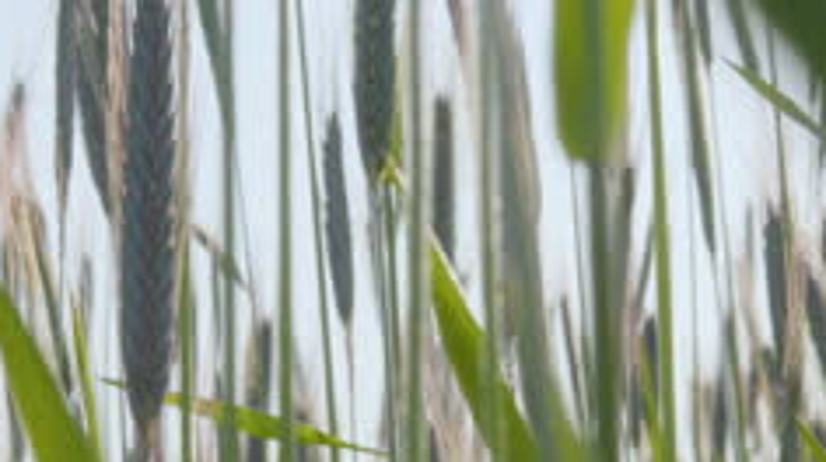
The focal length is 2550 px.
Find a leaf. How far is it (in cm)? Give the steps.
Position in the image: (257, 421)
Endpoints: (106, 379), (383, 453)
Size in the image = sqrt((383 - 106)**2 + (453 - 379)**2) = 287 px
True size ~ 7.8 cm
Distance = focal length * true size / size in the image = 2550 * 7.8 / 287 = 69.3 cm
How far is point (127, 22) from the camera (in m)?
0.561
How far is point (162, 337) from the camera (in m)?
0.535
